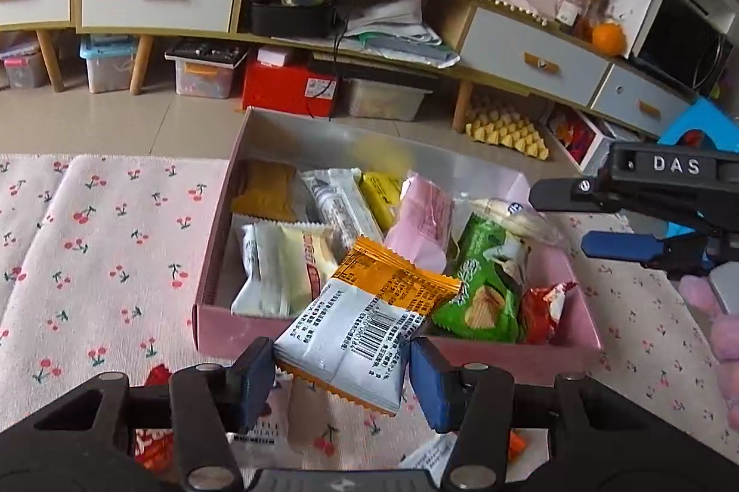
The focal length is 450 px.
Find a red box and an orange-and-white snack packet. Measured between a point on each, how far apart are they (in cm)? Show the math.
Red box: at (285, 85), depth ≈ 98.3 cm
Orange-and-white snack packet: at (369, 323), depth ≈ 14.6 cm
Difference in the image plane ≈ 42.1 cm
Depth difference = 98.3 − 14.6 = 83.7 cm
Straight-line distance = √(difference in the image plane² + depth difference²) = √(42.1² + 83.7²) = 93.7 cm
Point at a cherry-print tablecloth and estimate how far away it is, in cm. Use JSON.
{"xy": [17, 258], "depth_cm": 22.9}
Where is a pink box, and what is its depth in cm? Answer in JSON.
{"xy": [226, 335], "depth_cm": 20.7}
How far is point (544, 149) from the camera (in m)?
1.196
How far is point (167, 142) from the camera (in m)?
0.867
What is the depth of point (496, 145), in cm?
119.1
